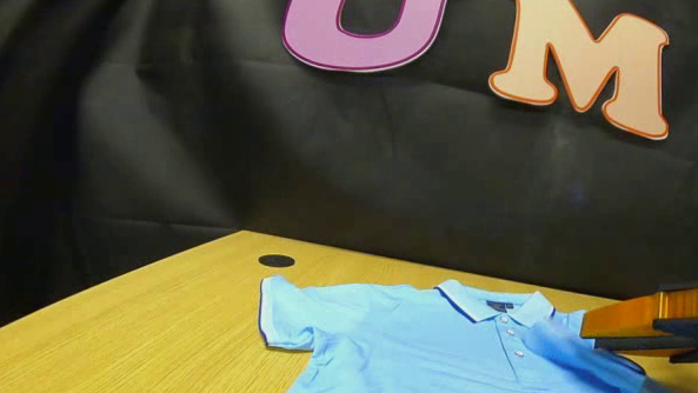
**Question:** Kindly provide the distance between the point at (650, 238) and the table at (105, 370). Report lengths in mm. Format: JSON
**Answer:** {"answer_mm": 781}

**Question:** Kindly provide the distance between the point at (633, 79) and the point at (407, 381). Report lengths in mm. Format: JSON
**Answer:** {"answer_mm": 650}

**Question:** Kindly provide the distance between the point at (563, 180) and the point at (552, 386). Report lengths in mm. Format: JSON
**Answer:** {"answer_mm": 398}

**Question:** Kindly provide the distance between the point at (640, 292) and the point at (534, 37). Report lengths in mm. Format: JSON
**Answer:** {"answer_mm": 552}

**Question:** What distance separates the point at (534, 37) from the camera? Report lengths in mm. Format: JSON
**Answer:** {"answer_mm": 529}

